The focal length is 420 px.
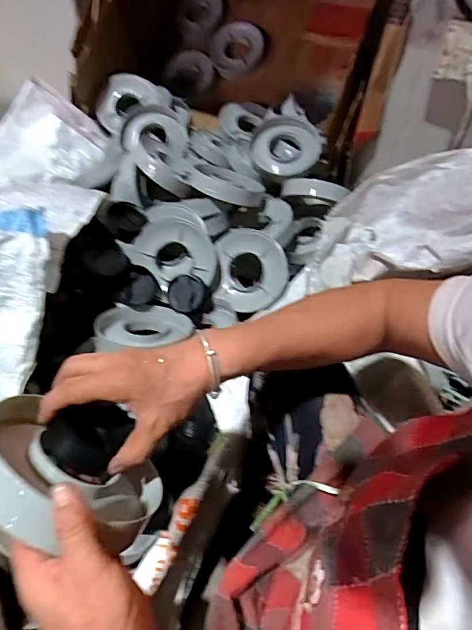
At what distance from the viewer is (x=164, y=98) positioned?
1275mm

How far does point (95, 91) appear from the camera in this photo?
1.11m

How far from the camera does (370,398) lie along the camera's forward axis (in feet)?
2.06

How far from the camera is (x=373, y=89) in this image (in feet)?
2.66

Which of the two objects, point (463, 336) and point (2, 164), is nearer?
point (463, 336)

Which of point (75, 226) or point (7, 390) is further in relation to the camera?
point (75, 226)

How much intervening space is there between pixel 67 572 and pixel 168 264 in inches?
25.07

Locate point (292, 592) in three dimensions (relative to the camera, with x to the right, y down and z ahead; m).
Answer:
(0.054, 0.266, 0.401)

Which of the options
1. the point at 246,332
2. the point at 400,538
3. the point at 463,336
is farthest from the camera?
the point at 246,332

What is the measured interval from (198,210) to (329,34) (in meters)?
0.98

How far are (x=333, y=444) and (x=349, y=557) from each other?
10.12 inches

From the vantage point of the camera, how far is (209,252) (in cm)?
81.7

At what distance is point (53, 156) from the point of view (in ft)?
3.79

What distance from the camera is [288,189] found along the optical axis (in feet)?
3.03

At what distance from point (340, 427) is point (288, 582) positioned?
16.9 cm

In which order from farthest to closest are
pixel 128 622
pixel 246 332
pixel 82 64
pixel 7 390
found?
1. pixel 82 64
2. pixel 7 390
3. pixel 246 332
4. pixel 128 622

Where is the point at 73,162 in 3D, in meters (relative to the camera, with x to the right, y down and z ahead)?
(-0.450, -0.425, 1.161)

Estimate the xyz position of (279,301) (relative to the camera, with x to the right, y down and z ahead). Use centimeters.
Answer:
(8.4, -2.6, 80.7)

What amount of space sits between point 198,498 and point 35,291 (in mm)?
381

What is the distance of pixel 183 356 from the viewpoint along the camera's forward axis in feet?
1.15

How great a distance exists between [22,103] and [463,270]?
114.5 cm

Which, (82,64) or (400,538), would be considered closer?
(400,538)

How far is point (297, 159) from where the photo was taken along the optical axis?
100.2 centimetres
